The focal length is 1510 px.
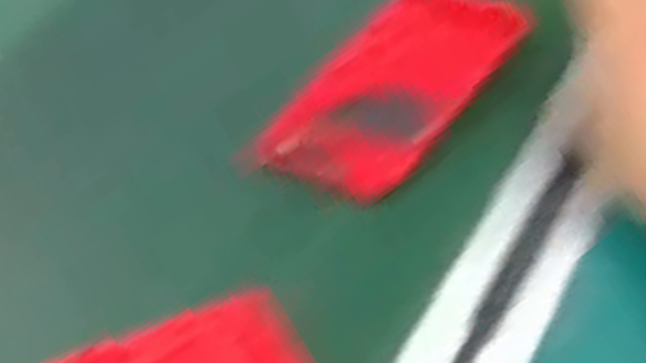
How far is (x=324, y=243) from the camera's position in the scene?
57.3 centimetres

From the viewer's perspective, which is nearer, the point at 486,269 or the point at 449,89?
the point at 486,269

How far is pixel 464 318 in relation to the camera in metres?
0.52

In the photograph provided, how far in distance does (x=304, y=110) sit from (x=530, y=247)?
0.400 feet

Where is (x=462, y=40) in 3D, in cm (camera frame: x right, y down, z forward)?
(5.7, -5.8, 61.4)

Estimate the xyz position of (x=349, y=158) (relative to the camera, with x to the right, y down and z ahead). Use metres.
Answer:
(0.010, -0.009, 0.590)

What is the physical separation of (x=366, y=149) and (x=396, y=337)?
3.78 inches

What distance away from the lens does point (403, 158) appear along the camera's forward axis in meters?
0.58

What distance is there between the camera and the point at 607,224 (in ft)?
1.79

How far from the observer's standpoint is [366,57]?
61.4 cm

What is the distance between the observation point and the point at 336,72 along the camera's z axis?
2.027 feet

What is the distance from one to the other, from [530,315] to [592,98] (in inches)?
3.69

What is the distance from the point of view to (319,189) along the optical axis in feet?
1.95

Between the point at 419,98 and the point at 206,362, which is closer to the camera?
the point at 206,362

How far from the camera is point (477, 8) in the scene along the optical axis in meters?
0.62

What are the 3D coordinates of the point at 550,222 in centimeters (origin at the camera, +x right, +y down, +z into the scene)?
(8.5, 1.5, 55.7)

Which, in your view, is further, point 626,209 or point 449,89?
point 449,89

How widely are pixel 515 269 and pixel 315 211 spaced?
88mm

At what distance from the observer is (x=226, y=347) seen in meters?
0.51

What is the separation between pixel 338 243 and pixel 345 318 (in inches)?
1.68

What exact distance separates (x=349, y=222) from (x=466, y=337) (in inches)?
3.30
